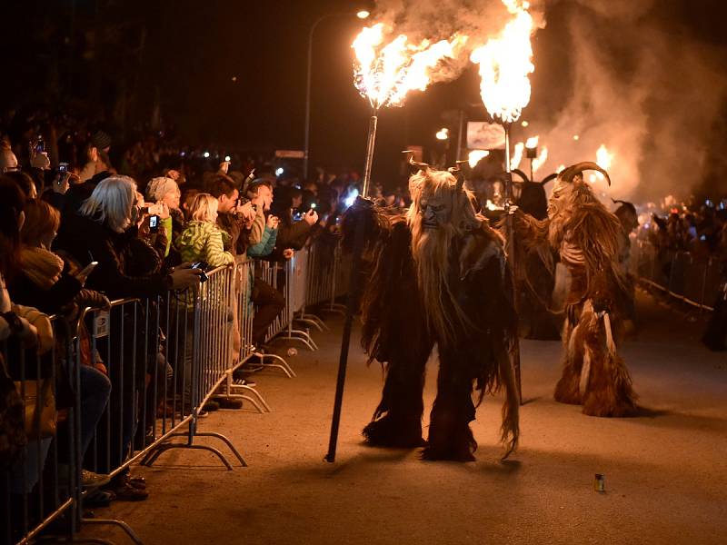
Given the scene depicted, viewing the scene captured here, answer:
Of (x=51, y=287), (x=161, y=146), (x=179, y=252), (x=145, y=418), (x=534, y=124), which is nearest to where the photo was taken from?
(x=51, y=287)

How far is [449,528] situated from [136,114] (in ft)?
126

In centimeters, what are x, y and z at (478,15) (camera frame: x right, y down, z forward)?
(110, -245, 1111)

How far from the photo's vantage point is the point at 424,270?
8.36 metres

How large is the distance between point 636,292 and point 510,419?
18892 millimetres

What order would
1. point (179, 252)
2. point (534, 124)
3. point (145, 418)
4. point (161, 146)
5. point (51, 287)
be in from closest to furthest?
point (51, 287) → point (145, 418) → point (179, 252) → point (161, 146) → point (534, 124)

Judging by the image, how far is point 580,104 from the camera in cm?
4719

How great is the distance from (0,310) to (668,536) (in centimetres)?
398

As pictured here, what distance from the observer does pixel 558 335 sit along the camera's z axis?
1634 cm

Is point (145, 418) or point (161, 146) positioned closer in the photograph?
point (145, 418)

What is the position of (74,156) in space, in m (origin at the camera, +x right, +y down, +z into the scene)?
(-3.24, -1.30, 13.04)

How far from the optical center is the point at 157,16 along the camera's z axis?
4422 cm

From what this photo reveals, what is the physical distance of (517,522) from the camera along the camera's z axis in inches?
269

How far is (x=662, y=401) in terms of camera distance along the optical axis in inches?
447

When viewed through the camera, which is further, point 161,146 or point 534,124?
point 534,124

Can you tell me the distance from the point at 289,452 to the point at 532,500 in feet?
6.66

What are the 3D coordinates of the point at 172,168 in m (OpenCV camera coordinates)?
(-2.43, -1.32, 14.80)

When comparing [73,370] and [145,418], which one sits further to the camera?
[145,418]

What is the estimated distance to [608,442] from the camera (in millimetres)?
9305

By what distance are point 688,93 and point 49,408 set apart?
36.1 m

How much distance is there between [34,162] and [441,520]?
19.5ft

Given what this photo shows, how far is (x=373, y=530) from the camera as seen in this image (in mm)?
6574

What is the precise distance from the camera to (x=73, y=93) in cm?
4294
